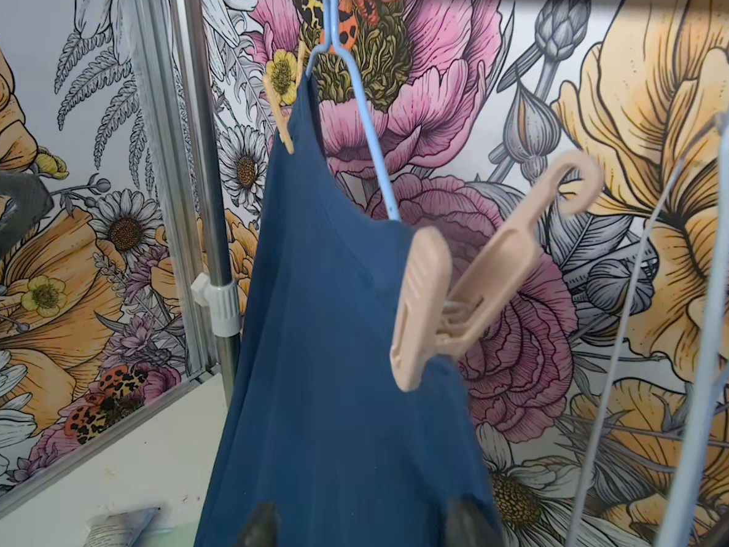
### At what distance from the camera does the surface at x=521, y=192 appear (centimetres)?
38.6

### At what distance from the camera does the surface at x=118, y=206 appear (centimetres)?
65.4

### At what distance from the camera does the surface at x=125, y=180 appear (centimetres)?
65.3

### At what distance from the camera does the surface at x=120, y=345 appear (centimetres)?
73.6

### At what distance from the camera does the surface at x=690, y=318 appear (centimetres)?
33.9

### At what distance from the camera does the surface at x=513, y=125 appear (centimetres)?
37.2

